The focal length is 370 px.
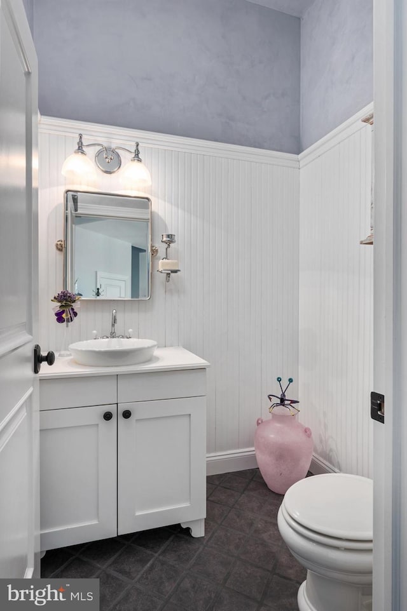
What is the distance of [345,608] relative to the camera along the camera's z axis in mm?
1175

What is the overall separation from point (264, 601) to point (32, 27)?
2.99m

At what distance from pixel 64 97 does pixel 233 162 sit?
107 cm

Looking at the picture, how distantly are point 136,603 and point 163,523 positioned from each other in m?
0.35

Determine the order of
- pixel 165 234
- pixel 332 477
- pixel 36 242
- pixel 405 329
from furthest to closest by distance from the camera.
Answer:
pixel 165 234
pixel 332 477
pixel 36 242
pixel 405 329

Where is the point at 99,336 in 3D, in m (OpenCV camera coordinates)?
(-0.59, 0.18, 2.11)

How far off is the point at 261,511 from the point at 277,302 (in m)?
1.26

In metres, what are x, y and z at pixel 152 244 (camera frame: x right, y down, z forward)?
(-0.30, -0.36, 2.21)

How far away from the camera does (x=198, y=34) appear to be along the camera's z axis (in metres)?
2.38

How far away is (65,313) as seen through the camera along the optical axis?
1.89m

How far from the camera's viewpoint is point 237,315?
2.42m

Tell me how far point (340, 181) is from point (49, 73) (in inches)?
69.8

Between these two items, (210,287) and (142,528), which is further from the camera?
(210,287)

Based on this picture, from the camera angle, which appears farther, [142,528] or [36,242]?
[142,528]

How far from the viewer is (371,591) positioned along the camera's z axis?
1180 millimetres

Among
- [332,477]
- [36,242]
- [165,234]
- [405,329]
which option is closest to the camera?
[405,329]

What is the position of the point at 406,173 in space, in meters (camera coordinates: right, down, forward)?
(0.41, -0.27, 0.75)

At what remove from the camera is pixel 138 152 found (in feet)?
6.91

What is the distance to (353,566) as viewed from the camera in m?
1.08

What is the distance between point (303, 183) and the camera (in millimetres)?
2520

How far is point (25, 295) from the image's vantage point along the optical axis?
3.46 feet

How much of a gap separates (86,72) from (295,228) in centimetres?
161
